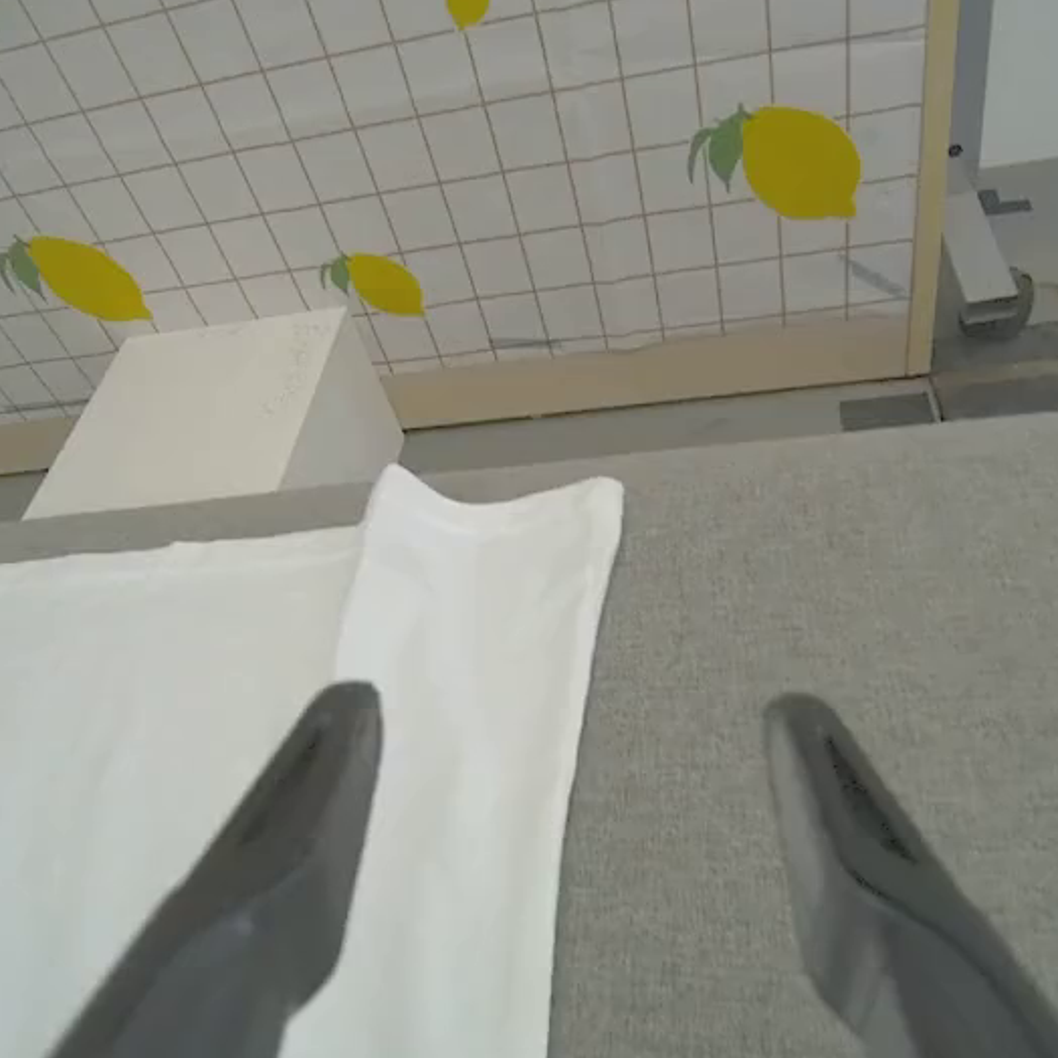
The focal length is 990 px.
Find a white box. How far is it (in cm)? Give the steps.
Location: (241, 408)
Opposite edges: (76, 425), (383, 391)
Span in pixels = sqrt((383 - 76)^2 + (425 - 391)^2) = 309 px
Real span: about 25.5 cm
Depth = focal length * real span / span in pixels = 990 * 25.5 / 309 = 81.7 cm
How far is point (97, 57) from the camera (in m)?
0.69
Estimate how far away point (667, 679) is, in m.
0.26
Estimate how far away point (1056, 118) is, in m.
0.82
